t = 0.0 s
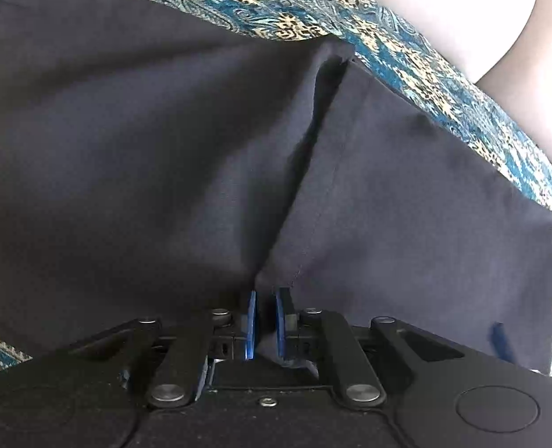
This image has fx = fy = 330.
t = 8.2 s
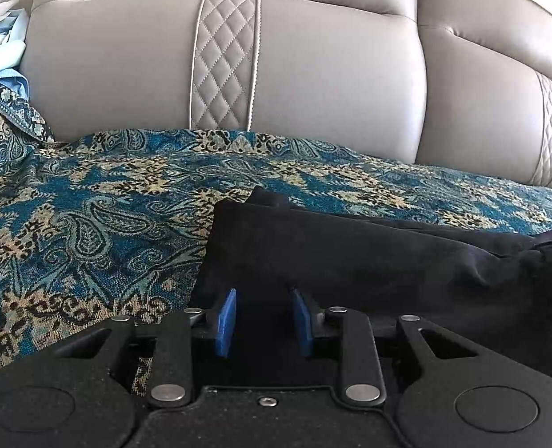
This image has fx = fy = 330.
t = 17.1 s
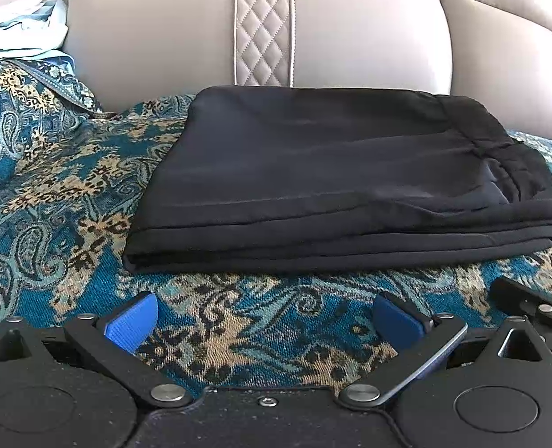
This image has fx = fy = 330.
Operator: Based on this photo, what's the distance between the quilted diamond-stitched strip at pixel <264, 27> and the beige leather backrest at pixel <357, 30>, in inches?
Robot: 5.6 inches
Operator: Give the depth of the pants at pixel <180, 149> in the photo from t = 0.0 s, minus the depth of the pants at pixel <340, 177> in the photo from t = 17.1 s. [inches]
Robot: -1.4 inches
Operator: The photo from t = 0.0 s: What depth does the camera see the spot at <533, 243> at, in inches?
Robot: 10.7 inches
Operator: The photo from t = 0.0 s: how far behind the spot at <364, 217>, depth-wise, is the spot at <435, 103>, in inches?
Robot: 3.6 inches
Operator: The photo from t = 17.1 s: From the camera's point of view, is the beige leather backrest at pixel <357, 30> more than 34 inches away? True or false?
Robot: False
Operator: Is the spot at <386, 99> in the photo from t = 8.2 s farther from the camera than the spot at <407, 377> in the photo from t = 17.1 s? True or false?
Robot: True
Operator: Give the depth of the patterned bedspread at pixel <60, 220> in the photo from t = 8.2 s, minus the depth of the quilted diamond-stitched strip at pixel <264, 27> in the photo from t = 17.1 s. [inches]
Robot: -7.7 inches
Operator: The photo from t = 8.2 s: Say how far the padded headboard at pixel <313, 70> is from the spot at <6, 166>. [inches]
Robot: 17.4 inches
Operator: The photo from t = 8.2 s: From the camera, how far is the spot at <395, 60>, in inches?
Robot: 17.7 inches
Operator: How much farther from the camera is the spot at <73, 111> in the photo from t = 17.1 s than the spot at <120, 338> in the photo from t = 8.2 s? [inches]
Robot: 13.4 inches
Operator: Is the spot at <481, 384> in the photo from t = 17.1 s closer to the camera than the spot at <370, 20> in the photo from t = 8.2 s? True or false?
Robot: True
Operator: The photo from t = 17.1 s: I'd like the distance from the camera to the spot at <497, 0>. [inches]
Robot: 17.1 inches
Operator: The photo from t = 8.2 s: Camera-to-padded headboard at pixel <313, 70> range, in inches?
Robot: 16.8 inches
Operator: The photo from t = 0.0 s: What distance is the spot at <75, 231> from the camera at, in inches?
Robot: 5.7 inches
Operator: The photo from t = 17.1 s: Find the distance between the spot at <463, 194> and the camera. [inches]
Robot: 6.9 inches
